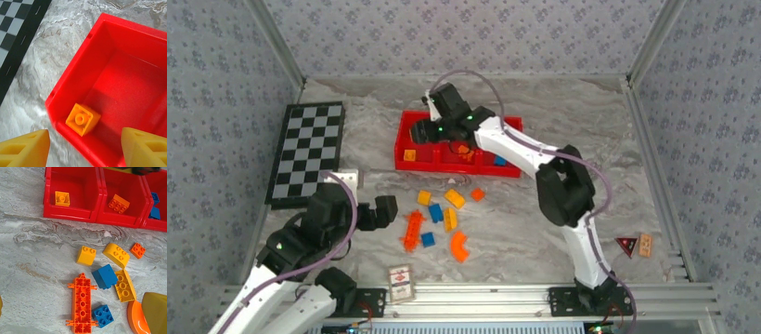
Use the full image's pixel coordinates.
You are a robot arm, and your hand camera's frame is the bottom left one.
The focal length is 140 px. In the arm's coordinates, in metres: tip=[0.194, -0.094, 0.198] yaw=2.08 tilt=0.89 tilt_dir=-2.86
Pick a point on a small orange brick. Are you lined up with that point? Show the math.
Small orange brick: at (137, 250)
Where the gripper would land if it went straight down: (43, 306)
Offset right in the image ~ 0.223 m
Offset up in the image ~ 0.131 m
Image right, in the arm's axes = (cos(yaw), sin(yaw)) = (cos(2.08), sin(2.08)) = (-0.487, 0.873)
Image up, in the arm's axes = (-sin(yaw), cos(yaw)) = (-0.873, -0.487)
Move = offset right * image right + offset up * image up = 0.223 * (-0.487, 0.873) + 0.131 * (-0.873, -0.487) = (-0.223, 0.131) m
New position = tip + move = (0.194, -0.094) + (-0.223, 0.131) = (-0.029, 0.037) m
Length of the move = sqrt((-0.223)**2 + 0.131**2) = 0.259 m
Lined up (within 0.02 m)? 0.259 >= 0.02, so no
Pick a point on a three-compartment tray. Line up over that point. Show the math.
Three-compartment tray: at (71, 216)
Where the gripper would land if it went straight down: (43, 306)
Offset right in the image ~ 0.043 m
Offset up in the image ~ 0.186 m
Image right, in the arm's axes = (cos(yaw), sin(yaw)) = (cos(2.08), sin(2.08)) = (-0.487, 0.873)
Image up, in the arm's axes = (-sin(yaw), cos(yaw)) = (-0.873, -0.487)
Move = offset right * image right + offset up * image up = 0.043 * (-0.487, 0.873) + 0.186 * (-0.873, -0.487) = (-0.183, -0.053) m
New position = tip + move = (0.194, -0.094) + (-0.183, -0.053) = (0.011, -0.147) m
Length of the move = sqrt((-0.183)**2 + (-0.053)**2) = 0.191 m
Lined up already (within 0.02 m)? 0.191 >= 0.02, so no
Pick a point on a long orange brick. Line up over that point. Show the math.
Long orange brick: at (82, 303)
Where the gripper would land if it went straight down: (43, 306)
Offset right in the image ~ 0.070 m
Offset up in the image ~ 0.006 m
Image right, in the arm's axes = (cos(yaw), sin(yaw)) = (cos(2.08), sin(2.08)) = (-0.487, 0.873)
Image up, in the arm's axes = (-sin(yaw), cos(yaw)) = (-0.873, -0.487)
Move = offset right * image right + offset up * image up = 0.070 * (-0.487, 0.873) + 0.006 * (-0.873, -0.487) = (-0.039, 0.058) m
New position = tip + move = (0.194, -0.094) + (-0.039, 0.058) = (0.155, -0.036) m
Length of the move = sqrt((-0.039)**2 + 0.058**2) = 0.070 m
Lined up already (within 0.02 m)? 0.070 >= 0.02, so no
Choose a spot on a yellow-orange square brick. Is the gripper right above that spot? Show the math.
Yellow-orange square brick: at (62, 198)
Where the gripper would land if it went straight down: (43, 306)
Offset right in the image ~ 0.020 m
Offset up in the image ~ 0.223 m
Image right, in the arm's axes = (cos(yaw), sin(yaw)) = (cos(2.08), sin(2.08)) = (-0.487, 0.873)
Image up, in the arm's axes = (-sin(yaw), cos(yaw)) = (-0.873, -0.487)
Move = offset right * image right + offset up * image up = 0.020 * (-0.487, 0.873) + 0.223 * (-0.873, -0.487) = (-0.204, -0.091) m
New position = tip + move = (0.194, -0.094) + (-0.204, -0.091) = (-0.010, -0.185) m
Length of the move = sqrt((-0.204)**2 + (-0.091)**2) = 0.223 m
Lined up (within 0.02 m)? 0.223 >= 0.02, so no
